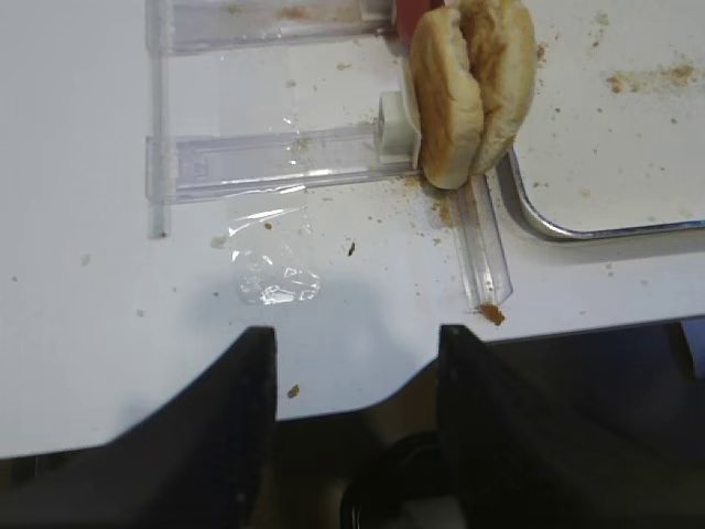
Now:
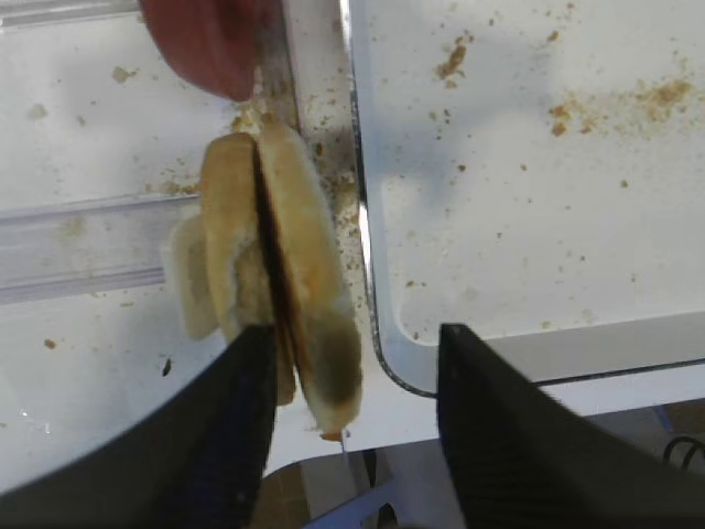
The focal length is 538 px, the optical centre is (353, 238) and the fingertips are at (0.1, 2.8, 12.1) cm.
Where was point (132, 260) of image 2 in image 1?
[334, 167]
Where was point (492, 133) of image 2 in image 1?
[573, 91]
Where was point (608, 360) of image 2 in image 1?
out of view
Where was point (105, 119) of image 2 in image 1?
[329, 87]
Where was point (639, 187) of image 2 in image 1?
[686, 124]
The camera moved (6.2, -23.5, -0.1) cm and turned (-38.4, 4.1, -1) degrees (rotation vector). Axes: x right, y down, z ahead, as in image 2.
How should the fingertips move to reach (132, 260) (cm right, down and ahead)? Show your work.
Same point in image 1: (334, 167)
Lens distortion: small
With the camera's turn undone = (334, 167) rotated by (38.4, -4.1, 1) degrees = (283, -321)
Shift in y = -321 − 260 = -581 px
Pixels from centre = -321 − 238 = -559 px
Depth = (focal length × move down − pixels from centre × move ahead) / shift = (538 × (-23.5) − (-559) × (-0.1)) / (-581) = (-12643 − 55.9) / (-581) = -12698.9 / (-581) = 21.9 cm
Right of the camera = (x − centre x) × depth / focal length = (132 − 353) × 21.9 / 538 = -9.0 cm
Down from the camera = (y − centre y) × depth / focal length = (260 − 238) × 21.9 / 538 = 0.9 cm
From the fingertips = (right, down, depth) − fingertips = (-9.0, 0.9, 21.9) − (0.1, 2.8, 12.1) = (-9.1, -1.9, 9.8) cm
Between the fingers? no
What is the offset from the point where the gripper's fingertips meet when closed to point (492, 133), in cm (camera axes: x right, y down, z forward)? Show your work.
Same point in image 1: (573, 91)
Lens distortion: small
With the camera's turn undone = (573, 91) rotated by (38.4, -4.1, 1) degrees = (653, -465)
Shift in y = -465 − 133 = -598 px
Pixels from centre = -465 − 238 = -703 px
Depth = (focal length × move down − pixels from centre × move ahead) / shift = (538 × (-23.5) − (-703) × (-0.1)) / (-598) = (-12643 − 70.3) / (-598) = -12713.3 / (-598) = 21.3 cm
Right of the camera = (x − centre x) × depth / focal length = (492 − 353) × 21.3 / 538 = 5.5 cm
Down from the camera = (y − centre y) × depth / focal length = (133 − 238) × 21.3 / 538 = -4.2 cm
From the fingertips = (right, down, depth) − fingertips = (5.5, -4.2, 21.3) − (0.1, 2.8, 12.1) = (5.4, -7.0, 9.2) cm
Between the fingers? no
